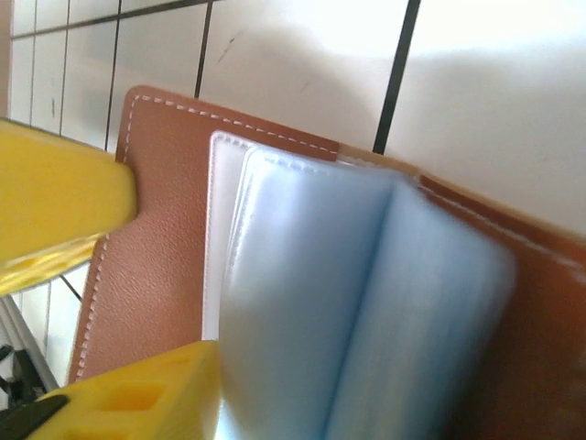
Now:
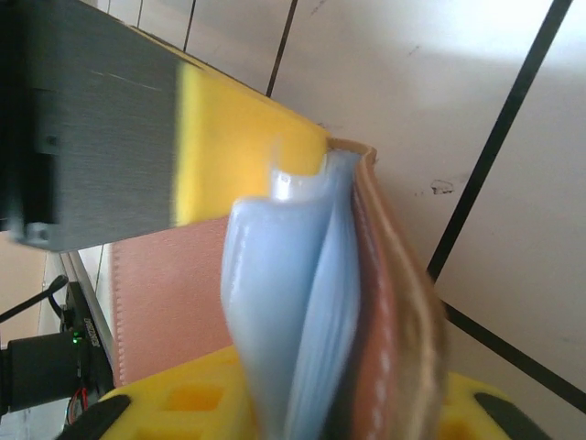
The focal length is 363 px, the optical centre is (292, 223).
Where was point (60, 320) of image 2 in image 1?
[8, 395]
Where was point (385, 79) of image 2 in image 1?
[285, 112]
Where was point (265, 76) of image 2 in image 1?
hidden
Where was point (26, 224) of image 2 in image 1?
moved
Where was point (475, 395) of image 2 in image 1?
on the gripper
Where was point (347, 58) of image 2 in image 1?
[252, 97]
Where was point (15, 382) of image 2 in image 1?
out of view
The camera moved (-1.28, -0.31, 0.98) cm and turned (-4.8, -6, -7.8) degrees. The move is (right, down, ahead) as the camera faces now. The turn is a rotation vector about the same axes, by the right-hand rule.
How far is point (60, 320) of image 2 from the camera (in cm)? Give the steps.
Match in image 1: (8, 395)
Lens distortion: small
With the camera's turn undone = (8, 395) rotated by (4.8, 6, 7.8) degrees = (56, 315)
Disparity in y = 315 − 320 = -5 px, too small to triangulate
Estimated depth ≈ 42.9 cm
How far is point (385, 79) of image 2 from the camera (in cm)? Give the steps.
Match in image 1: (285, 112)
Lens distortion: small
With the camera's turn undone = (285, 112) rotated by (4.8, 6, 7.8) degrees = (341, 80)
Disparity in x = 341 − 385 = -44 px
Pixels from centre = 341 − 292 = 49 px
Depth = (focal length × move right − pixels from centre × move ahead) ÷ disparity = (363 × (-1.28) − 49 × 0.98) ÷ (-44) = (-464.64 − 48.02) ÷ (-44) = -512.66 ÷ (-44) = 11.7 cm
